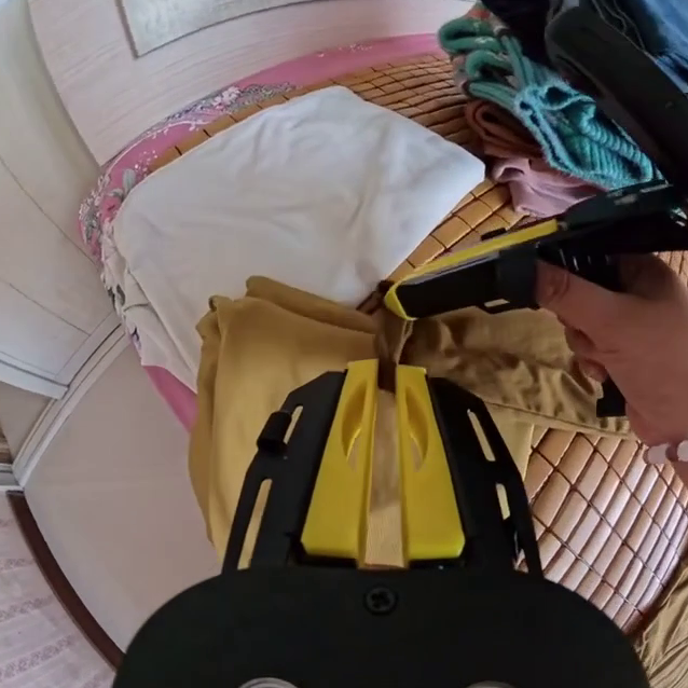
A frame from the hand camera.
Camera distance of the surface at (262, 597)? A rough figure will do.
approx. 44 mm
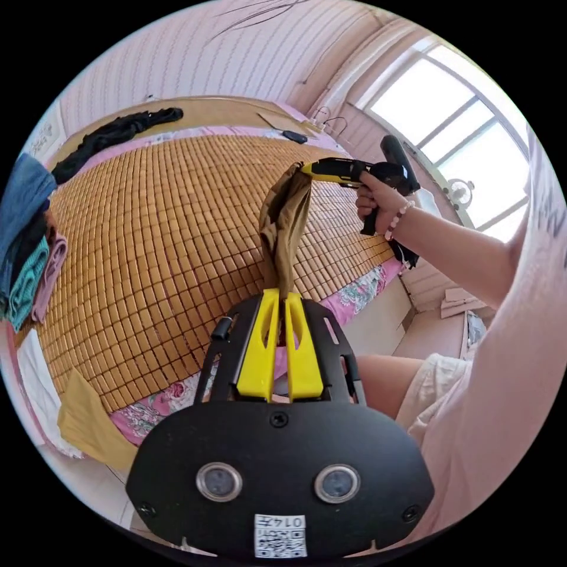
Camera distance of the surface at (138, 318)? A rough figure will do.
approx. 219 mm
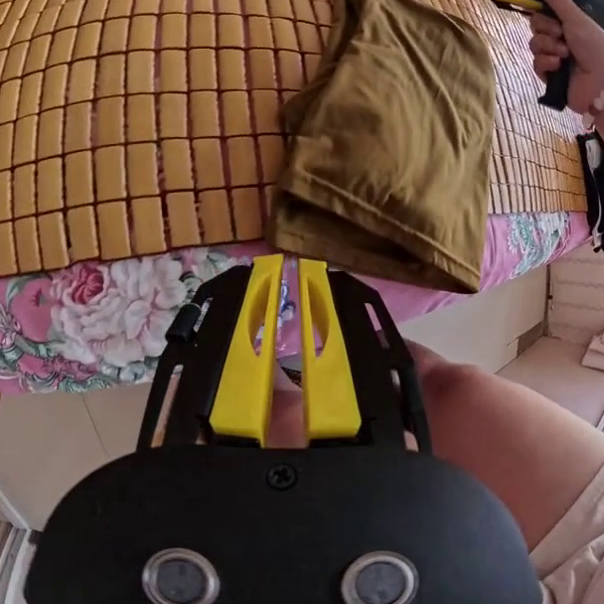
Camera distance of the surface at (189, 171)? A rough figure will do.
approx. 148 mm
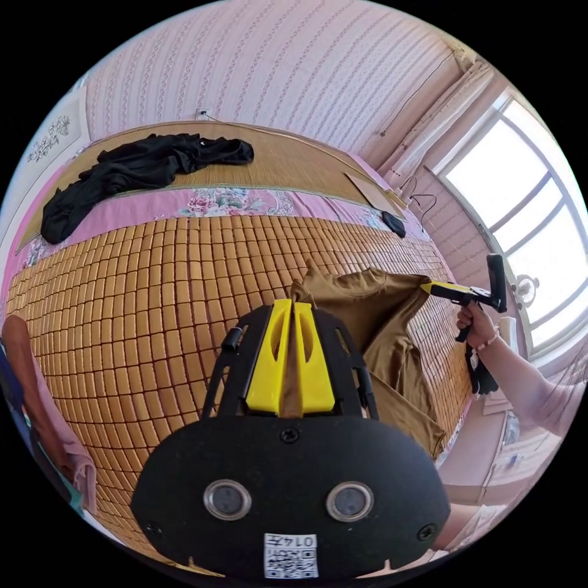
Camera distance of the surface at (256, 362)? A rough figure will do.
approx. 76 mm
